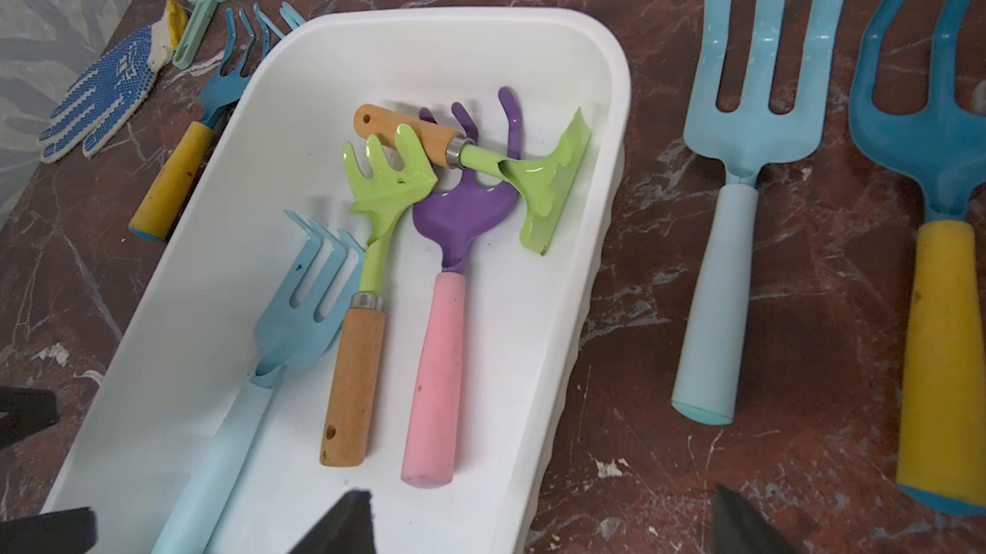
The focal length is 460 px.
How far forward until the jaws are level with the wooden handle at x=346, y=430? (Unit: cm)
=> Roughly 11.5 cm
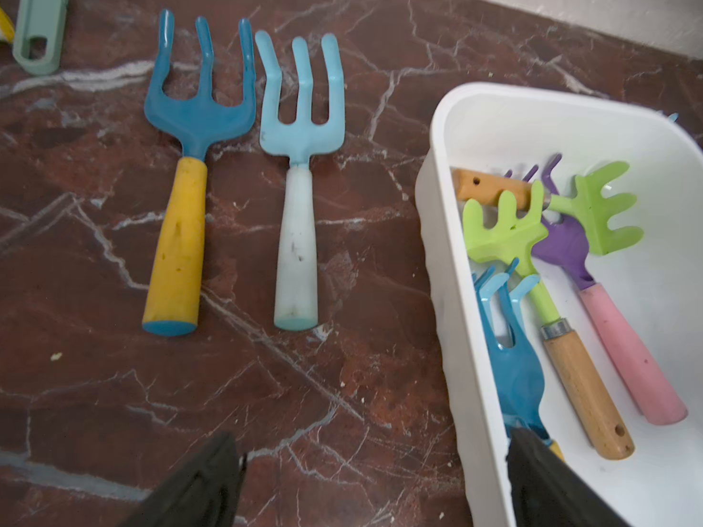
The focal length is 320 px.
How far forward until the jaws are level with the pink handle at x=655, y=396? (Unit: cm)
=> Roughly 10.3 cm
